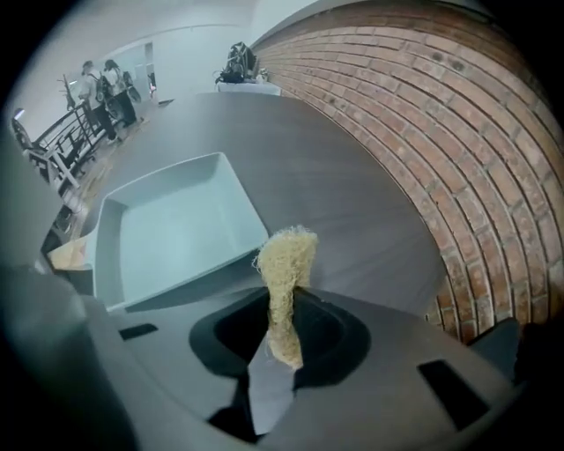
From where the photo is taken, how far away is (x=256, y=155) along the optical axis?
9.95 inches

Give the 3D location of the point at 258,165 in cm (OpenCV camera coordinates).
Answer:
(-4.3, -10.9, 23.8)

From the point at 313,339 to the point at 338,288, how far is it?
9.6 centimetres

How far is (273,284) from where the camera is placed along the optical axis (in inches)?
3.92

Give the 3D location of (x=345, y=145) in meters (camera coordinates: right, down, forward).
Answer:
(0.215, -0.260, 0.388)

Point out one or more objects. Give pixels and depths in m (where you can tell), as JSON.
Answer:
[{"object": "brick wall", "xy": [440, 131]}, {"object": "pan", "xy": [167, 229], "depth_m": 0.141}, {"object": "scrubber", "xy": [287, 265], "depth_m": 0.100}]

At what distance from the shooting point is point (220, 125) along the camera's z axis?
0.303m

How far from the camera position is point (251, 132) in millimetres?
304

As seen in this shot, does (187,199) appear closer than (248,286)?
No

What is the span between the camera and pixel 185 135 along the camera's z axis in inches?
10.09

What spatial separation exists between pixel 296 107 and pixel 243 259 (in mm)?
756

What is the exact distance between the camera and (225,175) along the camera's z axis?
176 millimetres

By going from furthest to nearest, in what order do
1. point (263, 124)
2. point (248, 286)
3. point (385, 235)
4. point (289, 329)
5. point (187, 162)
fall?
1. point (263, 124)
2. point (385, 235)
3. point (187, 162)
4. point (248, 286)
5. point (289, 329)

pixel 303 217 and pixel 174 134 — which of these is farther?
pixel 174 134

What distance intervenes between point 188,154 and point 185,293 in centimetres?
25.4

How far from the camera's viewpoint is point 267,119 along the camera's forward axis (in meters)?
0.375

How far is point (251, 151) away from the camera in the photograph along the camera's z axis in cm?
25.7

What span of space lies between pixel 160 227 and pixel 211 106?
0.544 metres
